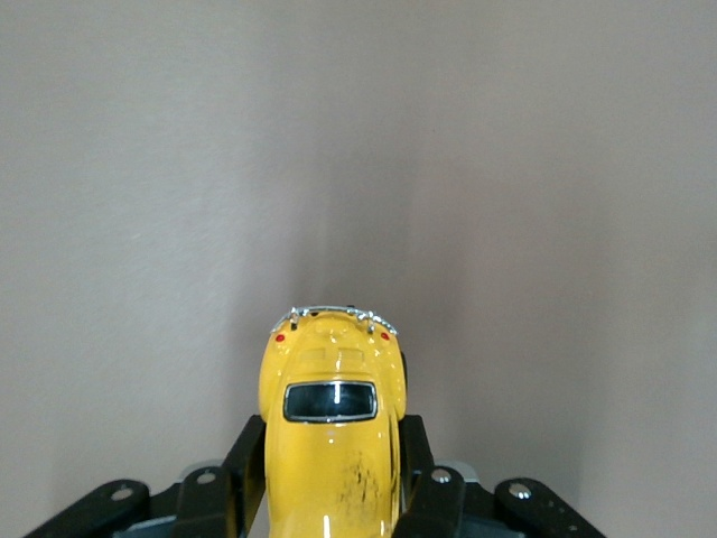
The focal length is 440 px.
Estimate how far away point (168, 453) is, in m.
0.244
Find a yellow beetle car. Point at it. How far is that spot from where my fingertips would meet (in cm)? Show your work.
Where the fingertips would meet: at (334, 438), depth ≈ 16.4 cm
Yellow beetle car: at (332, 378), depth ≈ 12.9 cm
Ahead = object depth - fingertip depth = 12.9 - 16.4 = -3.5 cm
Right of the fingertips ≈ 0.1 cm
Down from the fingertips ≈ -3.1 cm
Straight-line distance = sqrt(ahead^2 + right^2 + down^2) = sqrt((-3.5)^2 + 0.1^2 + (-3.1)^2) = 4.7 cm
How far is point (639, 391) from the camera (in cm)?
30.2
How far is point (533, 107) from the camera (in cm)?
27.6
